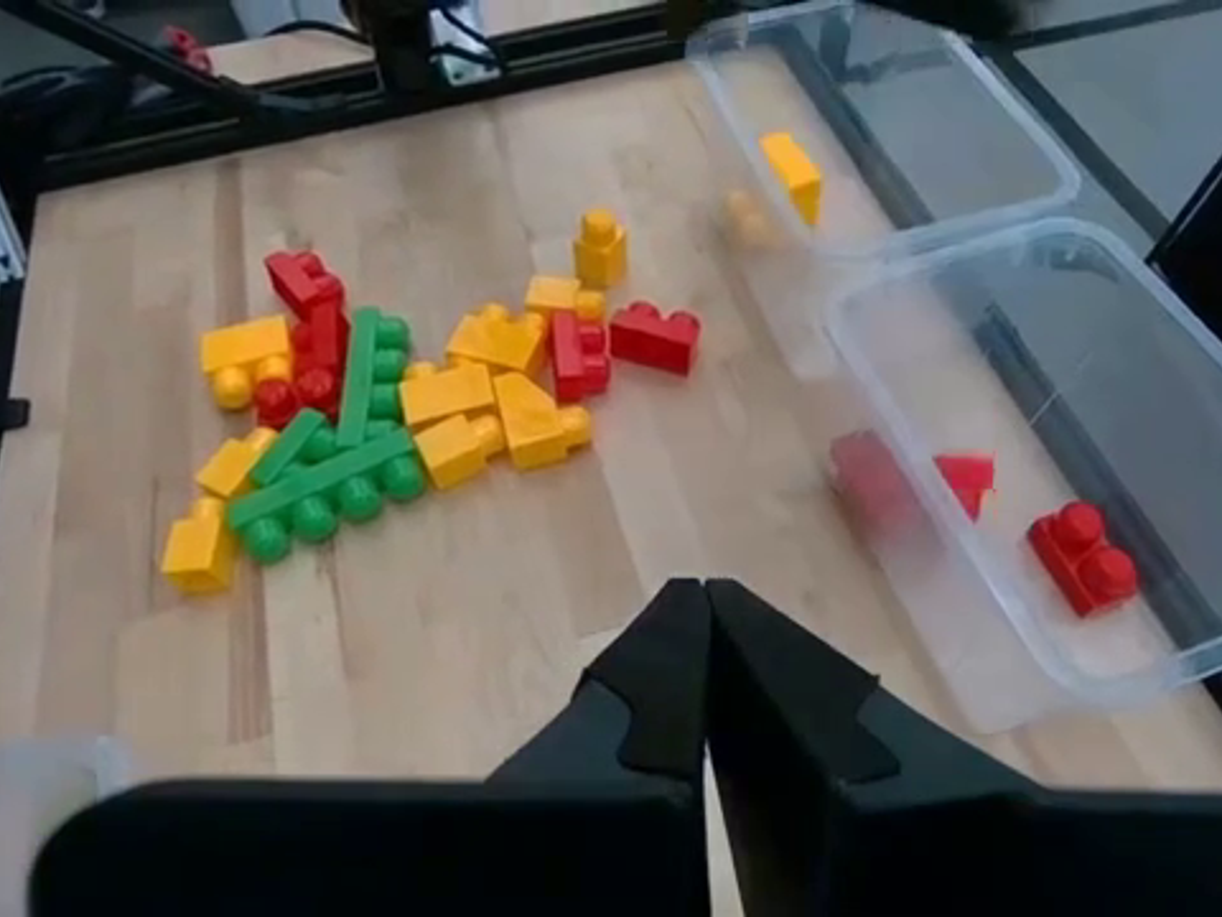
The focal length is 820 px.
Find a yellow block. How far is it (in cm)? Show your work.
Pixel: (222, 475)
Edges: (212, 493), (269, 428)
Span in pixels = √((269 - 212)² + (493 - 428)²) = 86 px
True span ≈ 5.7 cm
Depth = focal length · true span / span in pixels = 820 · 5.7 / 86 = 54.3 cm
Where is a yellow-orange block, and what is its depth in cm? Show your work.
Pixel: (543, 429)
Edges: (501, 425), (584, 409)
Span in pixels = √((584 - 501)² + (425 - 409)²) = 85 px
True span ≈ 5.8 cm
Depth = focal length · true span / span in pixels = 820 · 5.8 / 85 = 56.0 cm
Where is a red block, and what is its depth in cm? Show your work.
Pixel: (1088, 564)
Edges: (1056, 516), (1116, 605)
Span in pixels = √((1116 - 1056)² + (605 - 516)²) = 107 px
True span ≈ 6.1 cm
Depth = focal length · true span / span in pixels = 820 · 6.1 / 107 = 46.7 cm
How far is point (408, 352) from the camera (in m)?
0.63
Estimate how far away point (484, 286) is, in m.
0.67
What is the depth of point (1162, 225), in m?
1.91
